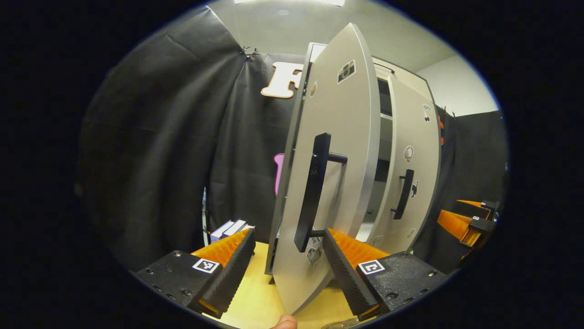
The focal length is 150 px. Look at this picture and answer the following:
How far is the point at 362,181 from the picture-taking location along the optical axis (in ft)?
0.38

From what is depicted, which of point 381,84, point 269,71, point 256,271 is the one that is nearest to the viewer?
point 381,84

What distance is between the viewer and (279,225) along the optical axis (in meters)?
0.37

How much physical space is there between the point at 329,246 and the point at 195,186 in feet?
2.11

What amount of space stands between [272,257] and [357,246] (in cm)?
42.7

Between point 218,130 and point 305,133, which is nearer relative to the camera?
point 305,133

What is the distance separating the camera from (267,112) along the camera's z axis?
698mm

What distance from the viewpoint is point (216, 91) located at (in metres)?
0.54

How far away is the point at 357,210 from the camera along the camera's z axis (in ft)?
0.38

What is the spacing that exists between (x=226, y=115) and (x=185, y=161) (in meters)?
0.35

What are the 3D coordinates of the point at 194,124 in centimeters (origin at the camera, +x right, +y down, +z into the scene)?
(-39.7, -19.3, 47.9)

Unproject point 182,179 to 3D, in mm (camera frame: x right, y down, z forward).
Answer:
(-438, 63, 466)

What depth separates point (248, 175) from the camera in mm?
711

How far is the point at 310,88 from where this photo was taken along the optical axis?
1.045 ft

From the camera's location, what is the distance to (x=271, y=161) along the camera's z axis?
709 millimetres

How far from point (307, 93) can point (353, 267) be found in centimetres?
40.0

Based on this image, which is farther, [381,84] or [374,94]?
[381,84]
